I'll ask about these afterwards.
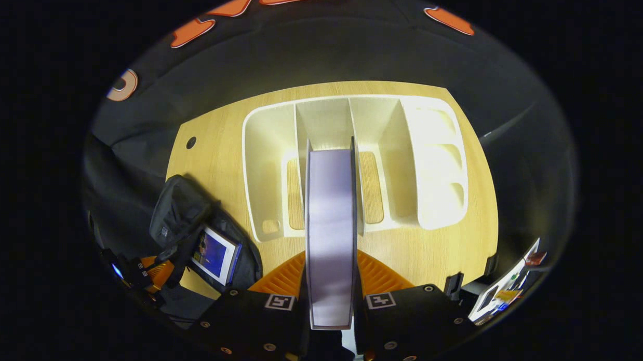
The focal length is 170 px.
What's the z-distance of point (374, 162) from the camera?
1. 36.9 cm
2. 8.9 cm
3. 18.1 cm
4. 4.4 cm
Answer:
1
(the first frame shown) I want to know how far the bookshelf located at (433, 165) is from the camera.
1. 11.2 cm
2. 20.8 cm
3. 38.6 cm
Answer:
2
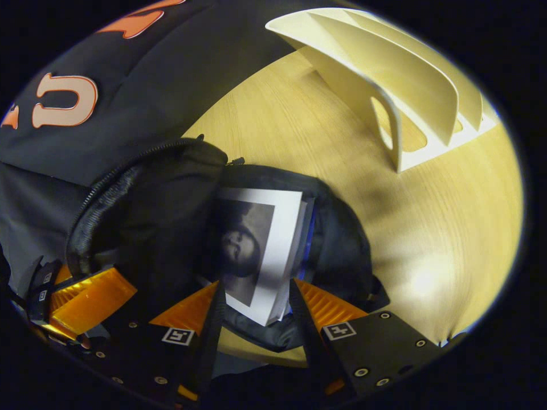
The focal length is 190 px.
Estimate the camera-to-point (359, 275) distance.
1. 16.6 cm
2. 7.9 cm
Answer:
1
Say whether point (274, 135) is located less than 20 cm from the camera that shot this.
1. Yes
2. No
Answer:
2
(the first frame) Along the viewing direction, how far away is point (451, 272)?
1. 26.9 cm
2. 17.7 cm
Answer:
1
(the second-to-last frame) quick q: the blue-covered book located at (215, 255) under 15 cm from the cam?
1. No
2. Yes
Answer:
1
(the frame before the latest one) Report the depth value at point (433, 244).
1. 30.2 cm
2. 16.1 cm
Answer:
1
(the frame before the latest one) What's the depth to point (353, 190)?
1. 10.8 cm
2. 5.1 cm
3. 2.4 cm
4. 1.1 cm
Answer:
1
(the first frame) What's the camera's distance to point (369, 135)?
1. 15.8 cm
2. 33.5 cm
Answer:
2
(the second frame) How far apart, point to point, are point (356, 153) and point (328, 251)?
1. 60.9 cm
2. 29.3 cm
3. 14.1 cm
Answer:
3
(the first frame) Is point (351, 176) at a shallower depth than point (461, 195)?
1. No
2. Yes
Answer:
2
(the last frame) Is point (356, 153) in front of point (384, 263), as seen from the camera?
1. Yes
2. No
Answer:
2
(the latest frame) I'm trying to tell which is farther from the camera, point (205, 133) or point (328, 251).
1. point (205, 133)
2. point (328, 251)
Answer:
1
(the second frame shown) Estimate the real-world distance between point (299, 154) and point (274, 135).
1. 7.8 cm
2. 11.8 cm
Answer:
1
